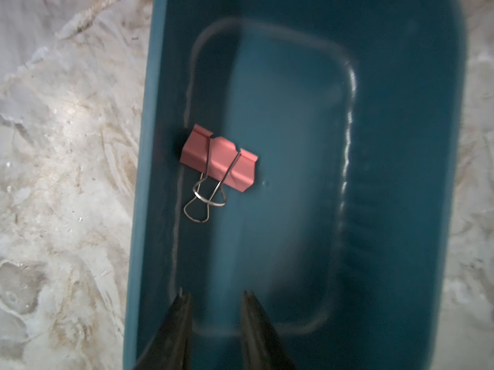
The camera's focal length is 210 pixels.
**Tell me how far into the scene the pink binder clip at column 211, row 156 sits, measured from the camera.
[A] 7.6 cm
[B] 13.8 cm**
[B]

**To get the tool pointing straight at the pink binder clip at column 211, row 156, which way do I go and by how much?
[A] 0.4 cm left, 4.1 cm up
[B] 0.4 cm left, 4.1 cm down**
[A]

